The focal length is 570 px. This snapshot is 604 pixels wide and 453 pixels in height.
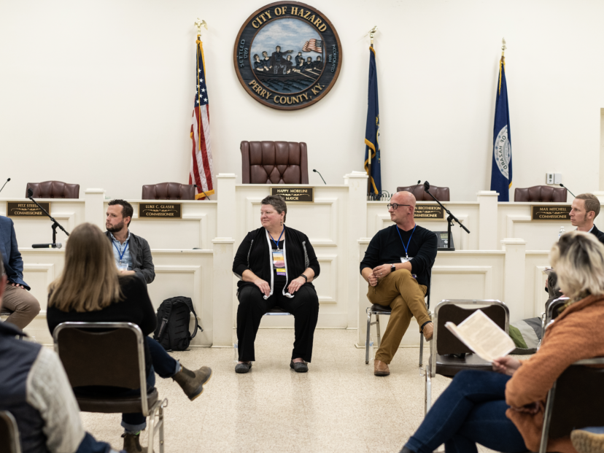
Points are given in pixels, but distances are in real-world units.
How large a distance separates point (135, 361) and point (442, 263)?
2.94 meters

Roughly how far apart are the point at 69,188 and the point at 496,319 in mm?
5509

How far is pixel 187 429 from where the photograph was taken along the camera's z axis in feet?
9.15

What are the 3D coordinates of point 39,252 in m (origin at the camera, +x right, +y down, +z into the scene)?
(-2.02, 0.20, 4.28)

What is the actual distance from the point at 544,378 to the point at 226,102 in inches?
259

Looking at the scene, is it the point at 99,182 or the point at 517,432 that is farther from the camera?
the point at 99,182

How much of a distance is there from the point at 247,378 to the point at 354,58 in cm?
532

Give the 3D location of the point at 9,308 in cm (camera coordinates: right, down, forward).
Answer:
(-182, 51, 344)

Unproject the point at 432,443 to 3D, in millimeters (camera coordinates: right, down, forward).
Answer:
(426, 712, 1885)

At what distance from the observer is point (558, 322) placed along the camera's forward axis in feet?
5.73

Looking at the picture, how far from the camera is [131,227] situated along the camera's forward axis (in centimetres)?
530

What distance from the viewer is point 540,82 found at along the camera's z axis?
7.85m

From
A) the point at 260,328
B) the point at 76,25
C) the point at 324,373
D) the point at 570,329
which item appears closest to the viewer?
the point at 570,329

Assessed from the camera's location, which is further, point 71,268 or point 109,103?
point 109,103

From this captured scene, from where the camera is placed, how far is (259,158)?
6722mm

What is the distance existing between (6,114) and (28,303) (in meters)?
4.87

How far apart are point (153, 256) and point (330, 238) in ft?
5.54

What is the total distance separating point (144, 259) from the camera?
12.6ft

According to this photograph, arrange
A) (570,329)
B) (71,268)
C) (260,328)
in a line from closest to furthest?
(570,329) → (71,268) → (260,328)

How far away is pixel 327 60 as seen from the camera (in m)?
7.67

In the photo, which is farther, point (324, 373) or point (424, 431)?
point (324, 373)

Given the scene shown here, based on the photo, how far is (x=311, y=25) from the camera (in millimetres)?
7626

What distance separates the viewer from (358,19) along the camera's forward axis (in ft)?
25.3
